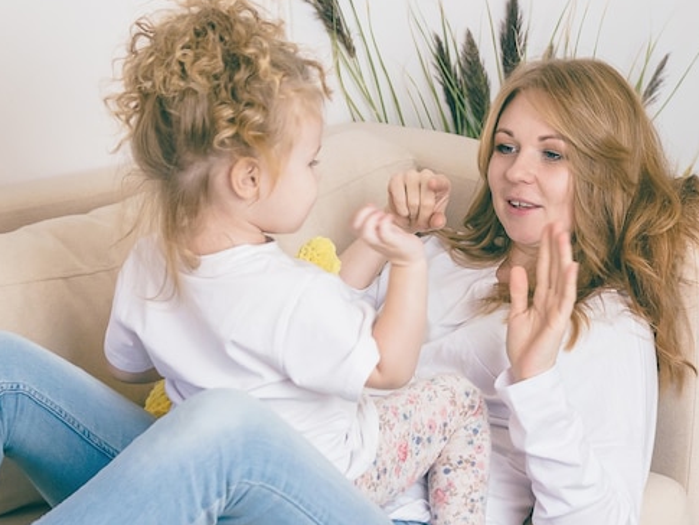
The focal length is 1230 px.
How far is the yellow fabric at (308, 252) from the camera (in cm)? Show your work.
Opposite edges: (143, 403), (337, 248)
Physical size ≈ 37.3 cm
Size in pixels = √((337 − 143)² + (403 − 248)²) = 248 px
Distance from the camera = focal length × physical size ÷ size in pixels = 1230 × 37.3 ÷ 248 = 185.0 cm
